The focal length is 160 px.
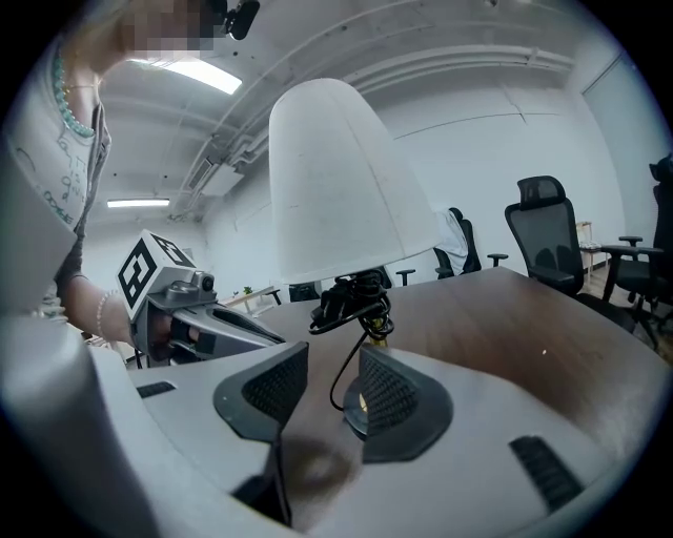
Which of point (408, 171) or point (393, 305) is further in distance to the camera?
point (393, 305)

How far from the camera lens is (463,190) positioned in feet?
4.298

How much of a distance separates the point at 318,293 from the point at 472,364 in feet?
6.699

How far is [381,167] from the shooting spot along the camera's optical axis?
9.1cm

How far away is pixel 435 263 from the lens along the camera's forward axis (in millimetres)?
1527

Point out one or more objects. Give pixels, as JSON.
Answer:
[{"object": "cord", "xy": [353, 298]}]

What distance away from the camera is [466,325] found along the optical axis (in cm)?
28.2

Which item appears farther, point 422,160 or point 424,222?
point 422,160

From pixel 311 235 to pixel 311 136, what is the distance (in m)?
0.071

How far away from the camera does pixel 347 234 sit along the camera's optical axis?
0.089 meters

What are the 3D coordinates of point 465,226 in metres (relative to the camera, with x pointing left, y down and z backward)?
(-1.293, -0.418, -1.326)

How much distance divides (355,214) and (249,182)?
337.0 cm

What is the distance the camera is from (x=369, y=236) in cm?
8.7

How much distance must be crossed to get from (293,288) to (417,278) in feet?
5.337

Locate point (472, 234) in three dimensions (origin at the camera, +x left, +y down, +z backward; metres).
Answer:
(-1.378, -0.336, -1.315)

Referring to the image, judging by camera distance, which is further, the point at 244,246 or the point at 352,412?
the point at 244,246

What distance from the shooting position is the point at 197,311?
12.0 centimetres

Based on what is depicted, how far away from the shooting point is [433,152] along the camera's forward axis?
1.364 metres
